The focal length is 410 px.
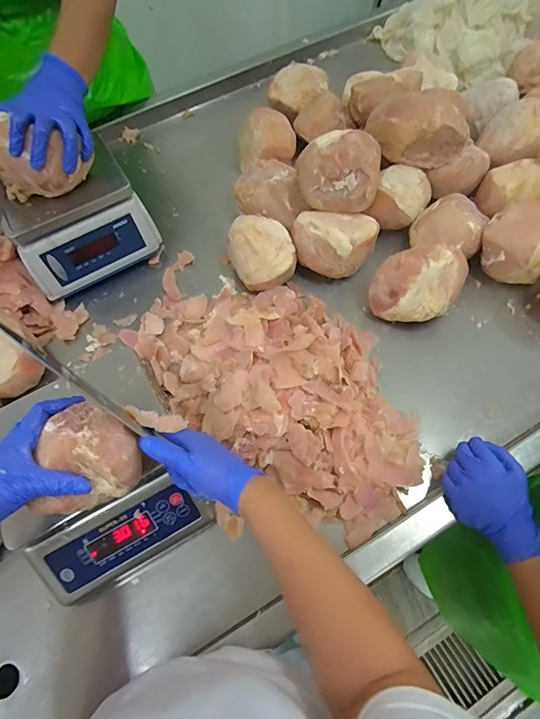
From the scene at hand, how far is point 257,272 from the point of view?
0.682m

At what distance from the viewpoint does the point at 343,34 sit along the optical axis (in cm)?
99.0

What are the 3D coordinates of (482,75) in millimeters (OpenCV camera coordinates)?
(485, -649, 940)

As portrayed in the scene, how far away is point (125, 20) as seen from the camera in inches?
44.58

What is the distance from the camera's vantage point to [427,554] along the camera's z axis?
1.075 m

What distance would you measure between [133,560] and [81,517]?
0.296 ft

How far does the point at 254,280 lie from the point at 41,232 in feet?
1.141

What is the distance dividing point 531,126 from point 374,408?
60.0 centimetres

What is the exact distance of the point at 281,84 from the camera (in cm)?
84.5

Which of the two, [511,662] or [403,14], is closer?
[511,662]

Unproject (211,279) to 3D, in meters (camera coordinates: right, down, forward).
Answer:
(-0.108, -0.148, 0.762)

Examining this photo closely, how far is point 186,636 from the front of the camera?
0.505 metres

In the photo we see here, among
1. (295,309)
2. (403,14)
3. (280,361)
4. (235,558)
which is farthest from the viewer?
(403,14)

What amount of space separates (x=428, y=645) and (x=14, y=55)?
1.653 metres

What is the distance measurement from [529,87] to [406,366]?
680mm

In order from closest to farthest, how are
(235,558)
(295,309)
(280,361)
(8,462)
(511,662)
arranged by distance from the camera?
(8,462), (235,558), (280,361), (295,309), (511,662)

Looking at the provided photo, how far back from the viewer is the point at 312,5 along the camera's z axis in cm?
144.8

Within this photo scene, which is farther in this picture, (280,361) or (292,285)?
(292,285)

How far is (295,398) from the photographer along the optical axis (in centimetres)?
56.4

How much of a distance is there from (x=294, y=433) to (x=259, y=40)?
1524mm

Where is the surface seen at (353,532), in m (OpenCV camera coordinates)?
(0.109, 0.227, 0.538)

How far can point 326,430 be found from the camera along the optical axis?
0.557m

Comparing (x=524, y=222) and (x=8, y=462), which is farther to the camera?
(x=524, y=222)
